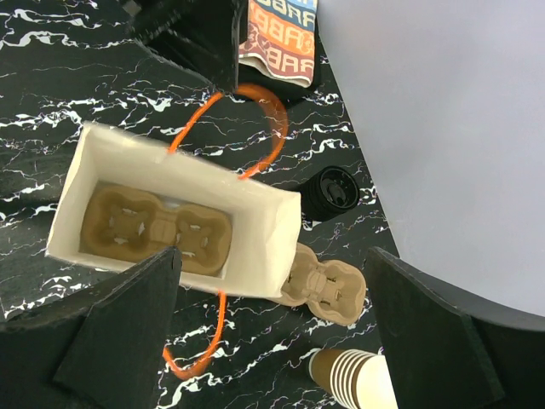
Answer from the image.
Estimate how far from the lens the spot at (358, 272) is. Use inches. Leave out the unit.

24.4

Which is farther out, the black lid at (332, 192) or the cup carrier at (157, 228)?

black lid

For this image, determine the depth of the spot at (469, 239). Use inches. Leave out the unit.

23.7

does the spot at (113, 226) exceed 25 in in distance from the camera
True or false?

False

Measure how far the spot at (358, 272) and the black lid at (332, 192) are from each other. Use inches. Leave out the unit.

6.2

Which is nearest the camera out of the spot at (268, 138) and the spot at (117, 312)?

spot at (117, 312)

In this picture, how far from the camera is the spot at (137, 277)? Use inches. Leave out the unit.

4.1

